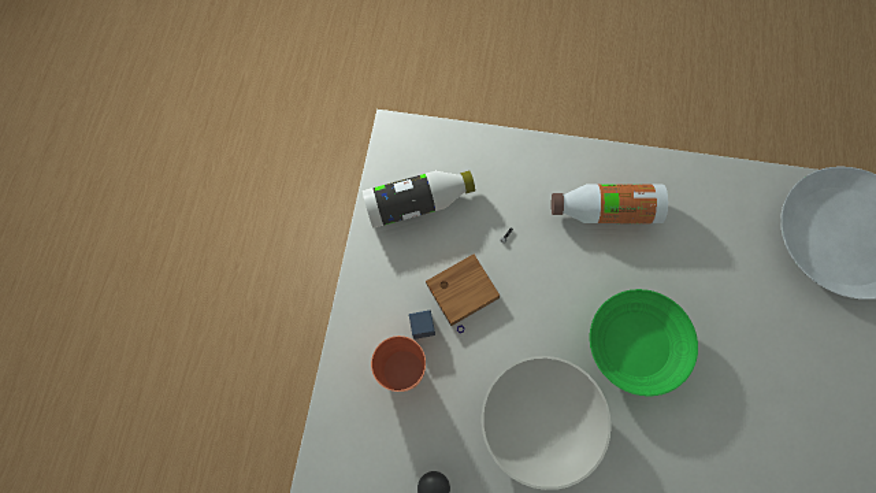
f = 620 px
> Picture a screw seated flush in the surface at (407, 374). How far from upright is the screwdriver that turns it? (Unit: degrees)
0
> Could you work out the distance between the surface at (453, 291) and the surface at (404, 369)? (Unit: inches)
4.7
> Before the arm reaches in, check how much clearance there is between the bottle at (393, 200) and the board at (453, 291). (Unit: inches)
3.0
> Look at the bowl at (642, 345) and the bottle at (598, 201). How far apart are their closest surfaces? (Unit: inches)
3.7
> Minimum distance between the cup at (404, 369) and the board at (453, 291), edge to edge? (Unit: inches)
2.3
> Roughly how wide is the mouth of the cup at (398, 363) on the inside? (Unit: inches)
2.5
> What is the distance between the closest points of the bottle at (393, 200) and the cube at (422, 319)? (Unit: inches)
5.1
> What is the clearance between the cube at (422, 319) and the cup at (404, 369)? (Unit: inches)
0.5
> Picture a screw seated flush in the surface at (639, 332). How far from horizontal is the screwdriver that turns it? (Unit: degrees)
90
